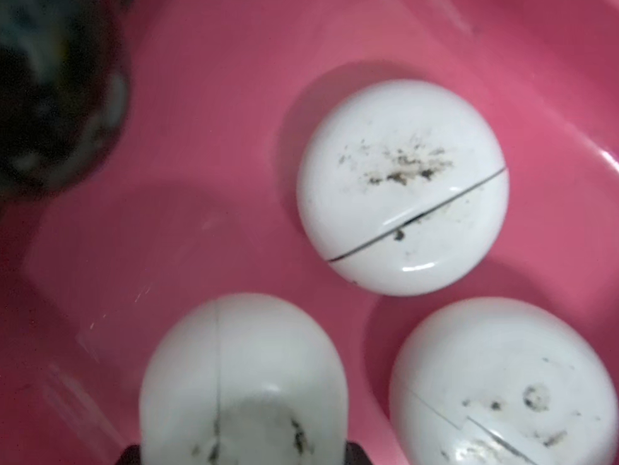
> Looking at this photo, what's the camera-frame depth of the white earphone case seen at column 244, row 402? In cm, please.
7.1 cm
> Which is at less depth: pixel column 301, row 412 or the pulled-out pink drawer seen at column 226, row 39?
pixel column 301, row 412
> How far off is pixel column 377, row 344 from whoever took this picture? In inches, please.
4.9 in
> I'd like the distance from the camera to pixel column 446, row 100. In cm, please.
10.5 cm
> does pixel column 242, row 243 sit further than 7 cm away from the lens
yes
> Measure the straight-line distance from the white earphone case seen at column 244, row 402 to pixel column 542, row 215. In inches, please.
3.7 in
